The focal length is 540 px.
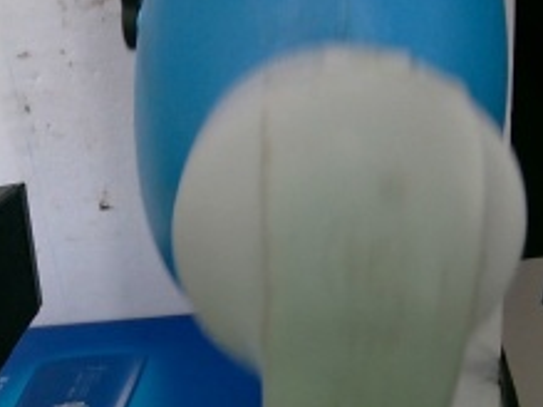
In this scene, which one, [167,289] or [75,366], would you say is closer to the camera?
[75,366]

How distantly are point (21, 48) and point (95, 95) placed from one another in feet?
0.166

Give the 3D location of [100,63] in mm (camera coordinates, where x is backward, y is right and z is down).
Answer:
(-315, -102, -84)

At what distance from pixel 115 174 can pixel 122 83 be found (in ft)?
0.190

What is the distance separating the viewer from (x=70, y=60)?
12.34 inches

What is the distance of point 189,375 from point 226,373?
0.068 ft

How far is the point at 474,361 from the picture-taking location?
391 millimetres

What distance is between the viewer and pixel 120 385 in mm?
295

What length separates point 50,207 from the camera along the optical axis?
34.0 centimetres

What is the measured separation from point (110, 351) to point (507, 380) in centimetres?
27.1

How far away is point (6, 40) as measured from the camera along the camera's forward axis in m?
0.308

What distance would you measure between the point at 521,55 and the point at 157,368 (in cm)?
33.0

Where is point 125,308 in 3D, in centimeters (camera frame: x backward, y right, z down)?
(-36.5, -10.1, 7.2)

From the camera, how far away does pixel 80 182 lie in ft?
1.104

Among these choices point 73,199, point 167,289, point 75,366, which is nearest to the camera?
point 75,366

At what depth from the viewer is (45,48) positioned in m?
0.310

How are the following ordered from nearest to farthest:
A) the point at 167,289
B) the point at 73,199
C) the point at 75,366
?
1. the point at 75,366
2. the point at 73,199
3. the point at 167,289

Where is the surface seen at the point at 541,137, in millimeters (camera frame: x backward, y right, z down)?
(-412, 202, -49)

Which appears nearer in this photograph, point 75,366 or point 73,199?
point 75,366

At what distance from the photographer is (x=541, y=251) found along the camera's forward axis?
460 millimetres

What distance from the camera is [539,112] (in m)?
0.407

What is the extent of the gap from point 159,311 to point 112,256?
50 millimetres

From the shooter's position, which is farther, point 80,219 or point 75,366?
point 80,219
